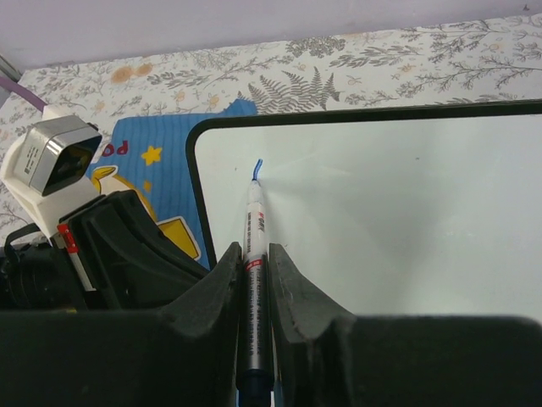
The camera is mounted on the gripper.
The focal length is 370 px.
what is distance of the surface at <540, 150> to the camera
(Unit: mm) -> Somewhere near 156 mm.
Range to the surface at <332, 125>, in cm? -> The camera is 17.8 cm from the surface at <332, 125>.
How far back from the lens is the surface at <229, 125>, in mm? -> 195 mm or so.
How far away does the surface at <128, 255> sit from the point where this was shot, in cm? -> Somewhere near 23.1 cm.
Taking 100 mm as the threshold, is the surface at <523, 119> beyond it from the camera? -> Yes.
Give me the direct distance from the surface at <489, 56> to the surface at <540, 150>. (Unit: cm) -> Around 32.8 cm.
